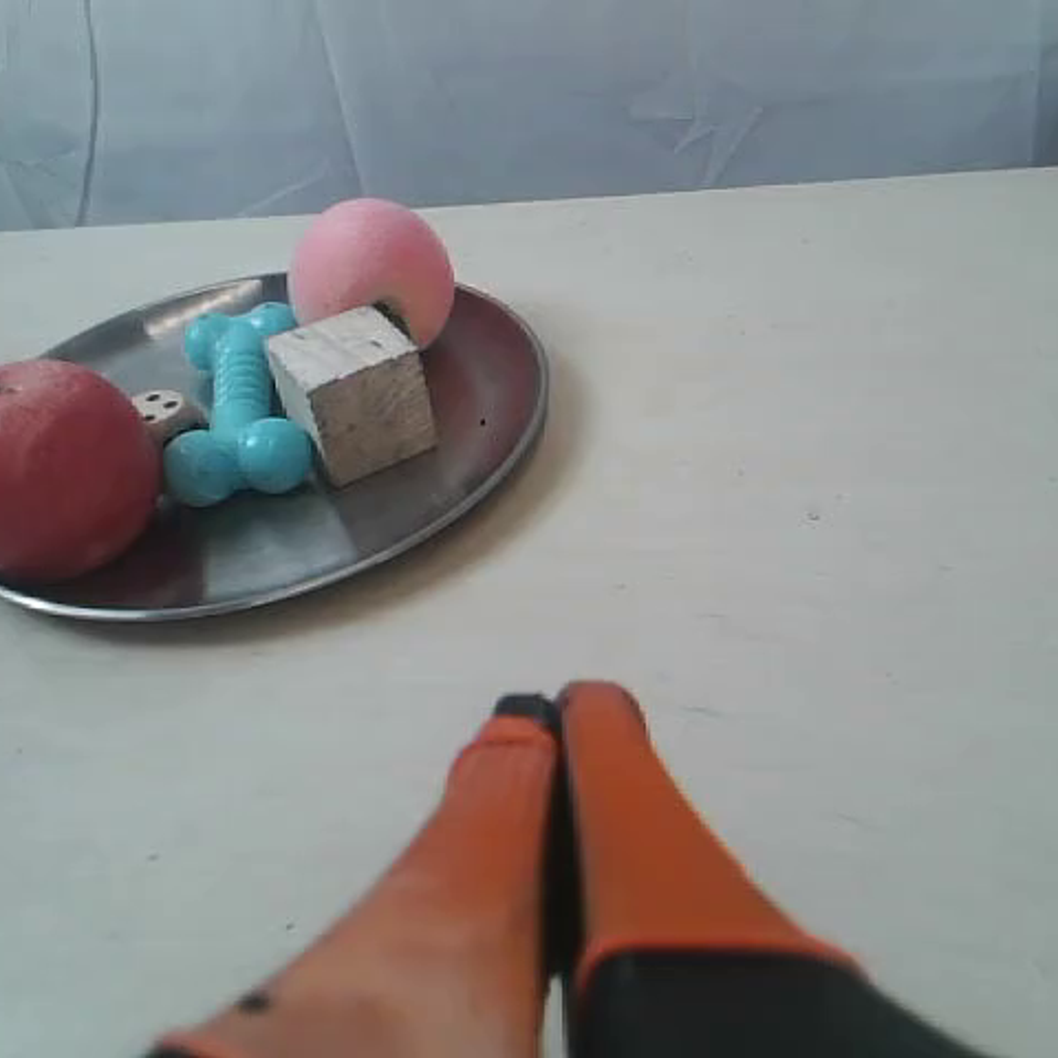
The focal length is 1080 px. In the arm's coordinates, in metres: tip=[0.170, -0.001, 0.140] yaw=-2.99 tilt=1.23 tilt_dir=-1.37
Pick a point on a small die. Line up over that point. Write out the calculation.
Small die: pixel (168, 413)
Where the gripper would land: below the picture
Error right in the picture ≈ -0.177 m
Error up in the picture ≈ 0.289 m
Picture right, in the arm's axes = (cos(yaw), sin(yaw)) = (cos(-2.99), sin(-2.99)) = (-0.989, -0.151)
Picture up, in the arm's axes = (-sin(yaw), cos(yaw)) = (0.151, -0.989)
Move = error right × picture right + error up × picture up = -0.177 × (-0.989, -0.151) + 0.289 × (0.151, -0.989) = (0.219, -0.259) m
Goal = tip + move = (0.170, -0.001) + (0.219, -0.259) = (0.389, -0.260) m
Length of the move = √(0.219² + (-0.259)²) = 0.339 m
Lined up to begin with (within 0.02 m)? 0.339 ≥ 0.02, so no
